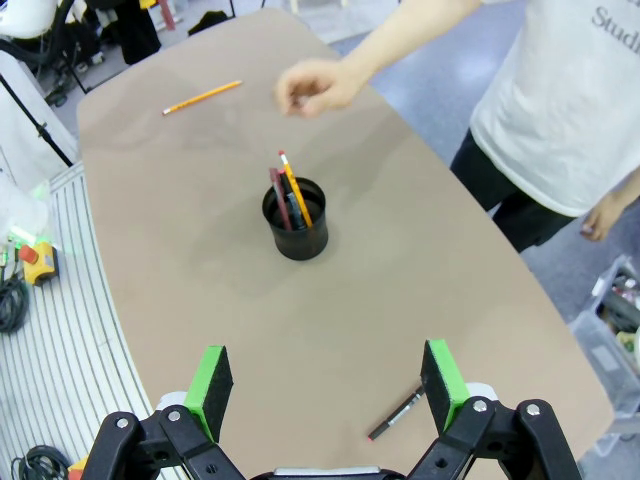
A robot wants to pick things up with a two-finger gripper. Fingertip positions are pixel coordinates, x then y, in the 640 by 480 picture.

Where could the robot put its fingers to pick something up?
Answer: [[269, 244], [333, 226]]

